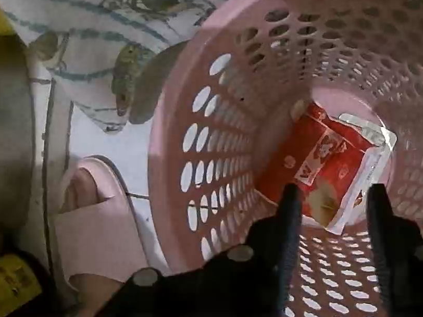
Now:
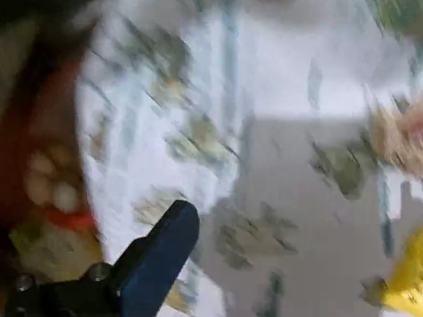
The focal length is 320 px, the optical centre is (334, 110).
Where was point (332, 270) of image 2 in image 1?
out of view
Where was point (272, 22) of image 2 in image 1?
out of view
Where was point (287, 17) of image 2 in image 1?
out of view
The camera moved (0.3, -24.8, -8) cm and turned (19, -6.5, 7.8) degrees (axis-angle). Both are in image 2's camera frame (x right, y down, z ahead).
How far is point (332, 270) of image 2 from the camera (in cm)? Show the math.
Match in image 1: out of view, so can't triangulate
Depth by eye ≈ 18.4 cm
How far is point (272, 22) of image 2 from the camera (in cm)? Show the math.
Match in image 1: out of view, so can't triangulate
Depth by eye ≈ 18.4 cm
